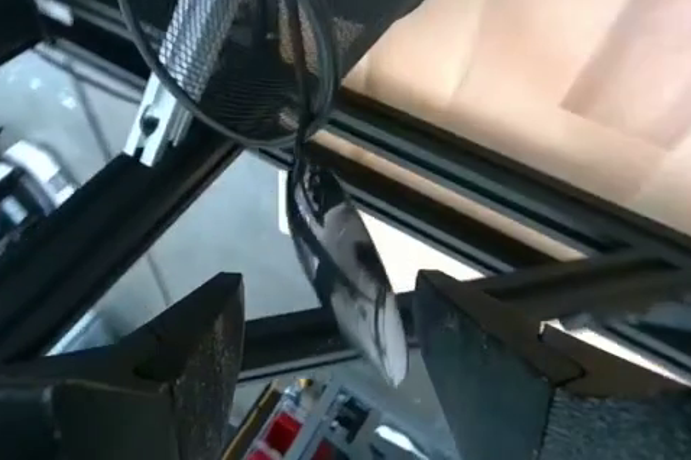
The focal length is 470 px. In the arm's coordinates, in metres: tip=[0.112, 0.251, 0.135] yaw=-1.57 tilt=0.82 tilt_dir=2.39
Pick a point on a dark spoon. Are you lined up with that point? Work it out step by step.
Dark spoon: pixel (340, 275)
Going straight down, the gripper lands at: (542, 4)
Gap right in the picture ≈ -0.003 m
Gap up in the picture ≈ -0.013 m
Picture right, in the arm's axes = (cos(yaw), sin(yaw)) = (cos(-1.57), sin(-1.57)) = (0.001, -1.000)
Picture up, in the arm's axes = (-sin(yaw), cos(yaw)) = (1.000, 0.001)
Move = gap right * picture right + gap up * picture up = -0.003 * (0.001, -1.000) + (-0.013) * (1.000, 0.001) = (-0.013, 0.003) m
Goal = tip + move = (0.112, 0.251) + (-0.013, 0.003) = (0.099, 0.254) m
Distance to move = sqrt((-0.013)^2 + 0.003^2) = 0.013 m
Lined up (within 0.02 m)? 0.013 < 0.02, so yes
